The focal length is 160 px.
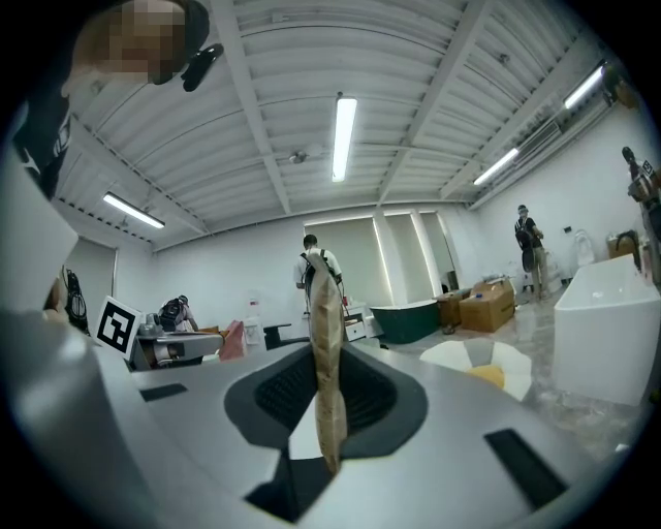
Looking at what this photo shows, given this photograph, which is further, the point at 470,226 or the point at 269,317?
the point at 470,226

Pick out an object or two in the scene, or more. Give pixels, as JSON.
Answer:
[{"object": "thin tan paper-like strip", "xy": [327, 356]}]

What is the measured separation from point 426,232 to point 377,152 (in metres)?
2.150

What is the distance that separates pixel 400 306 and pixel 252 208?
3.291m

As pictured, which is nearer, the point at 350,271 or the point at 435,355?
the point at 435,355

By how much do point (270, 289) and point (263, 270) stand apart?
394 mm

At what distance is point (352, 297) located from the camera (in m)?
2.984

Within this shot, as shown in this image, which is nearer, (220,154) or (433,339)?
(220,154)

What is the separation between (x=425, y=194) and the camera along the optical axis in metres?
3.167

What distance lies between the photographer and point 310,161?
200.1 cm

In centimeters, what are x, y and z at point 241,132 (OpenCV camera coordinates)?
(-103.4, -147.4, 128.4)

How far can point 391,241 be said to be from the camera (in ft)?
10.505

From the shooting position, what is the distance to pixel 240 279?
272.7 centimetres

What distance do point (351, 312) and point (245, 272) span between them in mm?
2107

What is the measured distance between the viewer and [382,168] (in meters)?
2.360

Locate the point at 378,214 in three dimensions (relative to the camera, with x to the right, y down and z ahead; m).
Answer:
(0.998, -1.100, 3.286)

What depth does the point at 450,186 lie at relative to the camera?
9.193 feet

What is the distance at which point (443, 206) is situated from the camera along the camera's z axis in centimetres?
339.7
